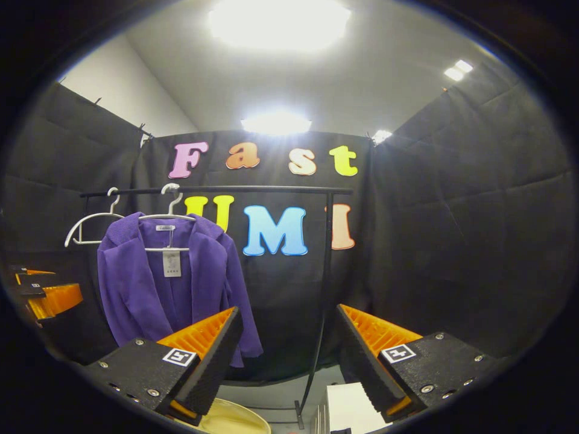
**Estimate, in the real 3D scene, the distance from the spot at pixel (203, 92) to the spot at pixel (169, 270). No need to be exact. Answer in a sentence.**
The Euclidean distance from the spot at pixel (203, 92) to the spot at pixel (169, 270) measures 2661 mm.

**Is the spot at pixel (159, 185) more in the foreground than the spot at pixel (203, 92)?**
yes

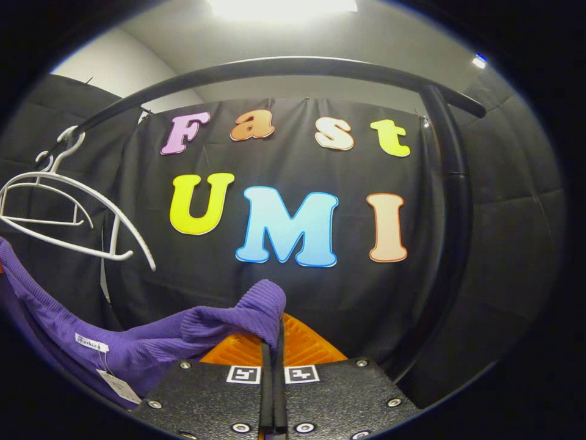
**Estimate, in the real 3D scene, the distance from the spot at pixel (174, 121) to the spot at pixel (340, 245). No need to be exact. Answer in a sentence.**
The Euclidean distance from the spot at pixel (174, 121) to the spot at pixel (340, 245) measures 1246 mm.

**Is the spot at pixel (201, 341) more in the foreground than the spot at pixel (285, 263)?**
yes

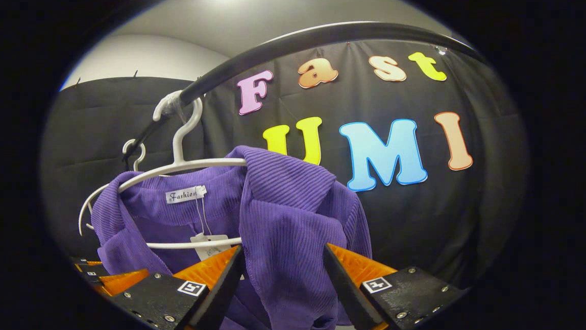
**Estimate, in the real 3D scene, the distance from the spot at pixel (403, 107) to the spot at pixel (193, 89). No need to be exact. Answer in a sentence.**
The Euclidean distance from the spot at pixel (403, 107) to the spot at pixel (193, 89) measures 776 mm.

**Is the spot at pixel (375, 236) more in the foreground than the spot at pixel (315, 90)?**
yes

